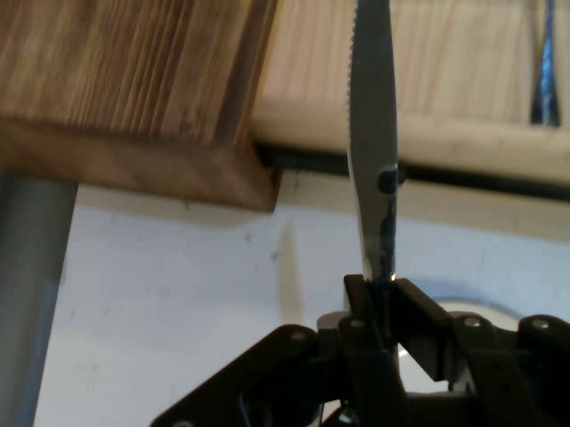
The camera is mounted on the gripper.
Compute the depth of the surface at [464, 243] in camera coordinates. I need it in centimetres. Depth: 41.2 centimeters.
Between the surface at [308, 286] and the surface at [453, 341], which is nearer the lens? The surface at [453, 341] is nearer.
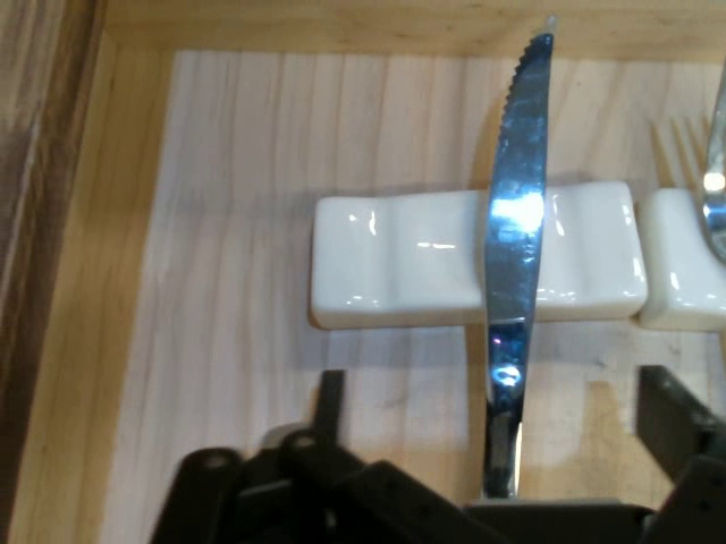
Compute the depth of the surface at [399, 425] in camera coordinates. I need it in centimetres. Depth: 22.6 centimeters.
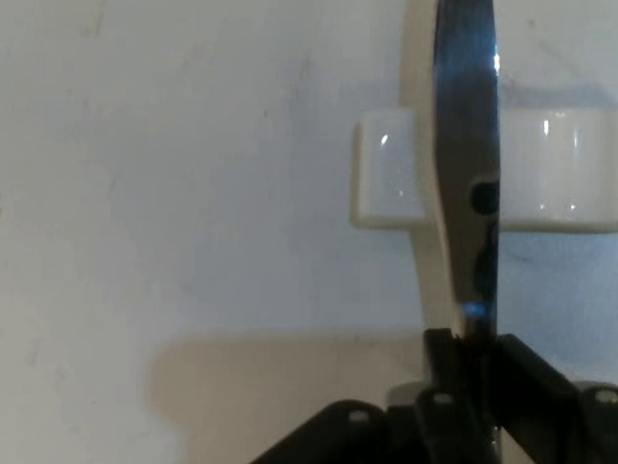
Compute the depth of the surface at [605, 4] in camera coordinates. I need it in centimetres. Depth: 21.6 centimeters.
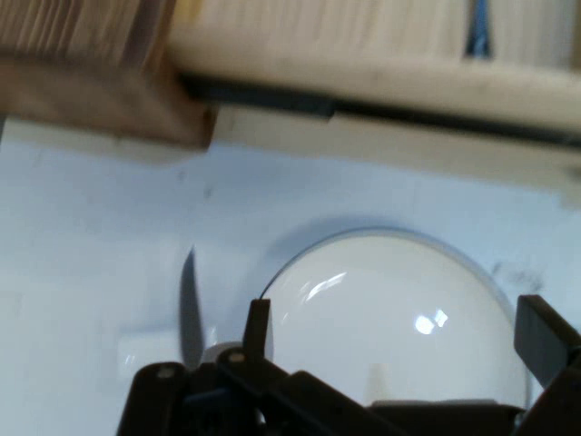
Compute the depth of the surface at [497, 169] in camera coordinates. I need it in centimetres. Depth: 40.8 centimeters.
